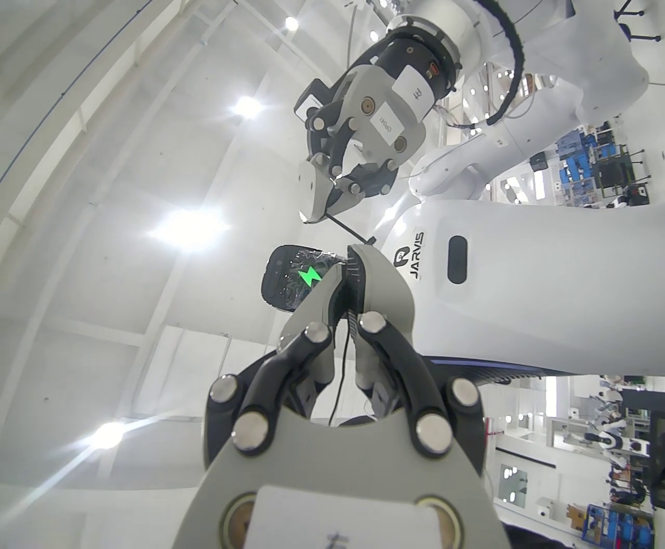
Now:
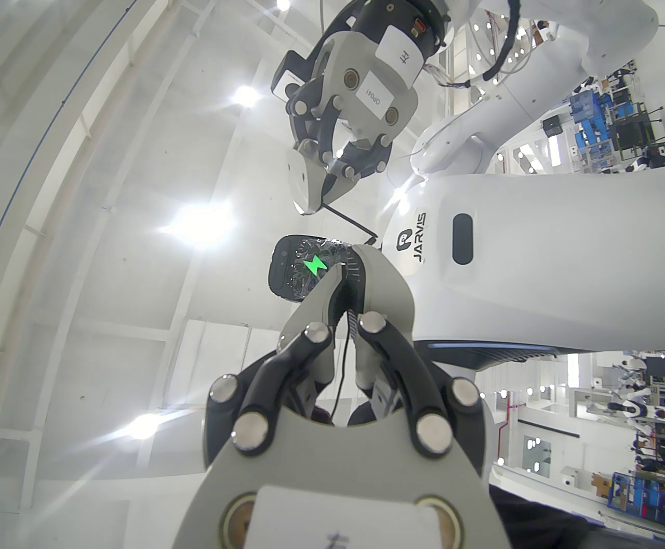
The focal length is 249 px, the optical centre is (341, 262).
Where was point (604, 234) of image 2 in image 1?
[591, 263]
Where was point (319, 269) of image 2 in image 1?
[313, 280]
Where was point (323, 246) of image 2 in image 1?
[319, 258]
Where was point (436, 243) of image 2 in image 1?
[432, 262]
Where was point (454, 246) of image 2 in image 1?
[449, 265]
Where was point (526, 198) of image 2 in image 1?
[519, 224]
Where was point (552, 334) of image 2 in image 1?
[540, 355]
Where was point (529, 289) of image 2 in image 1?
[520, 311]
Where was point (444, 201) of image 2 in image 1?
[441, 223]
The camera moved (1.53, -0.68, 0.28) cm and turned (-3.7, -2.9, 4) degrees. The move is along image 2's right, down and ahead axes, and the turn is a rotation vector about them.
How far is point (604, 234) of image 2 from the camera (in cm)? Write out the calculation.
Same point in image 1: (591, 263)
Lens distortion: too large to triangulate
Depth by eye ≈ 25.5 cm
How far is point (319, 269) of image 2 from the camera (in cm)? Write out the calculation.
Same point in image 1: (313, 280)
Lens distortion: small
Corrected for the turn = (313, 280) rotated by (3.7, 2.9, -4) degrees = (327, 265)
Parallax in x = 327 - 319 = 8 px, too small to triangulate
Depth by eye ≈ 50.4 cm
